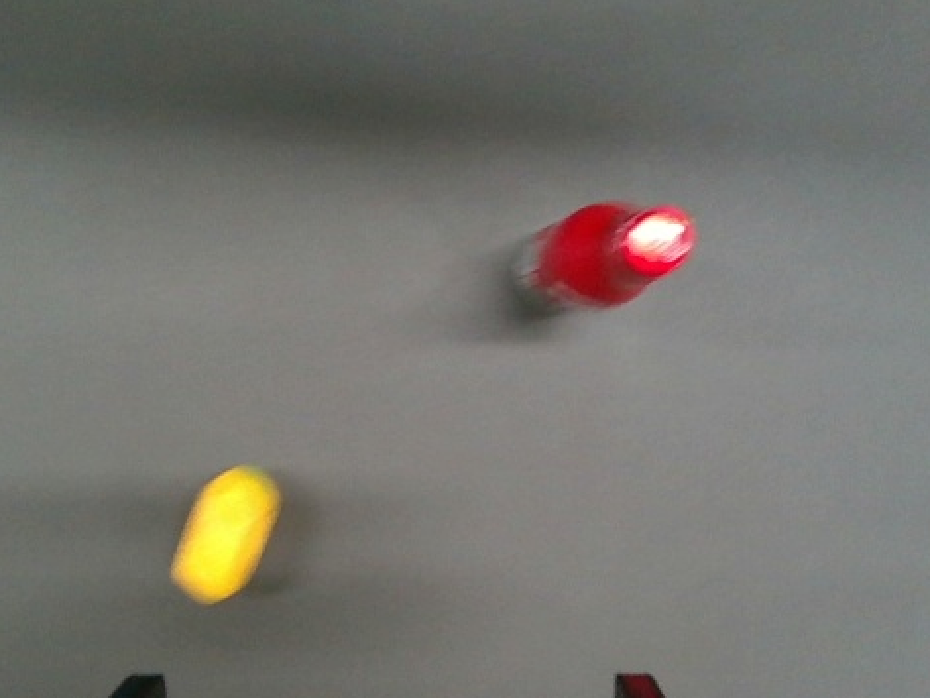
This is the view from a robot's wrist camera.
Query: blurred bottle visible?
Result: yes
